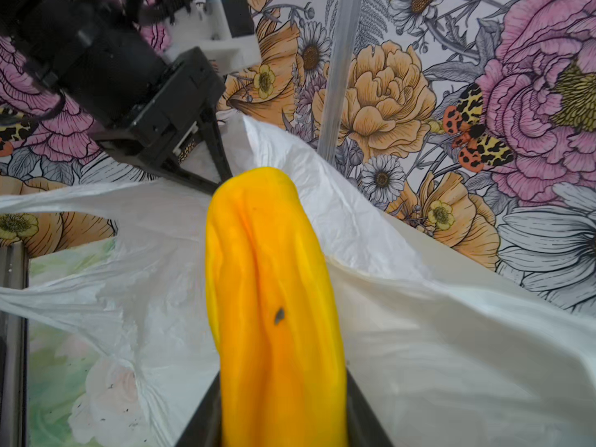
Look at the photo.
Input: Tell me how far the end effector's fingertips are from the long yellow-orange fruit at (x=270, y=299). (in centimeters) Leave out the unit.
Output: 3.2
